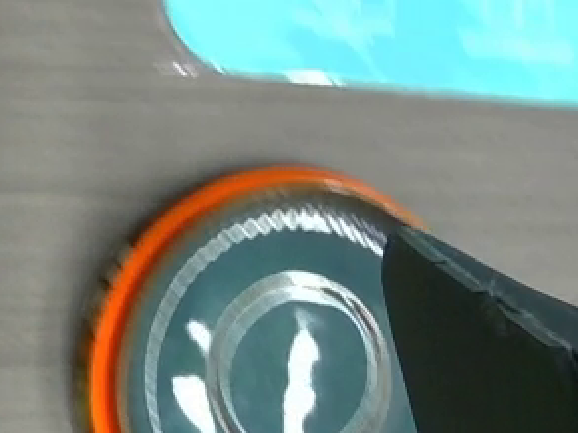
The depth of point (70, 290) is 291 mm.
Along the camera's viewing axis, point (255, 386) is 278 mm out.
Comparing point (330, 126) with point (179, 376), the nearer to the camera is point (179, 376).
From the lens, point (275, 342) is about 283 mm away.
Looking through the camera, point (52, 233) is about 290 mm away.
